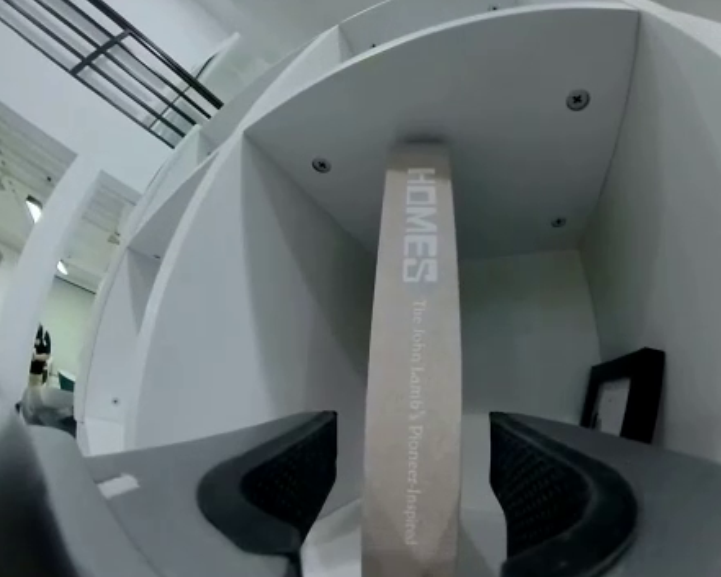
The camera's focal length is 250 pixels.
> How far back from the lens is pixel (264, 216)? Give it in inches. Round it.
7 inches.
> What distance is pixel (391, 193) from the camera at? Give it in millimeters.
The depth is 140 millimeters.
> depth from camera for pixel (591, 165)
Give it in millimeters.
Estimated at 127 millimeters.
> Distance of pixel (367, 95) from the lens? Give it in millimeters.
I'd estimate 135 millimeters.
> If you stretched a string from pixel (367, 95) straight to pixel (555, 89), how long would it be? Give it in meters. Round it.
The distance is about 0.12 meters.
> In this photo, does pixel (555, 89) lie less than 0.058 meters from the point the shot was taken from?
No.
